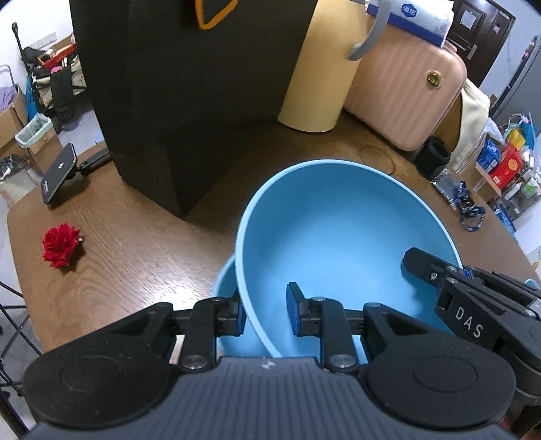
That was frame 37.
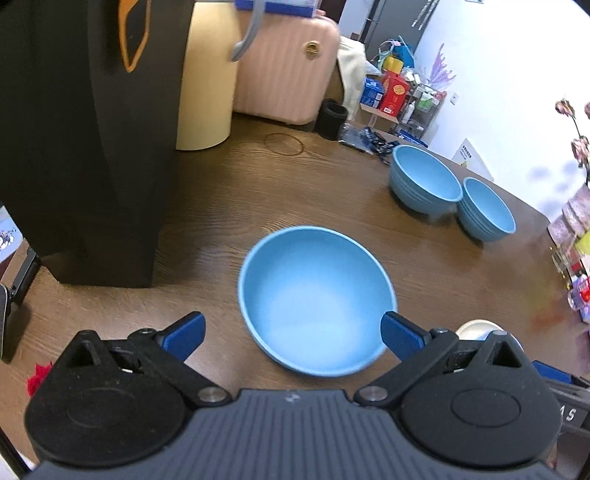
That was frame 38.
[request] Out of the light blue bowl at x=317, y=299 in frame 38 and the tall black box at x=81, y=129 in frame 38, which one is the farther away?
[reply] light blue bowl
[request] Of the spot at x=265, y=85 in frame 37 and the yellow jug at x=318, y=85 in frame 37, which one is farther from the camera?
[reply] yellow jug at x=318, y=85 in frame 37
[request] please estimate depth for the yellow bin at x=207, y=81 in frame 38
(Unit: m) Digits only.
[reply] 0.343
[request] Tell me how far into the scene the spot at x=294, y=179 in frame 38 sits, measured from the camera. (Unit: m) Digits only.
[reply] 0.449
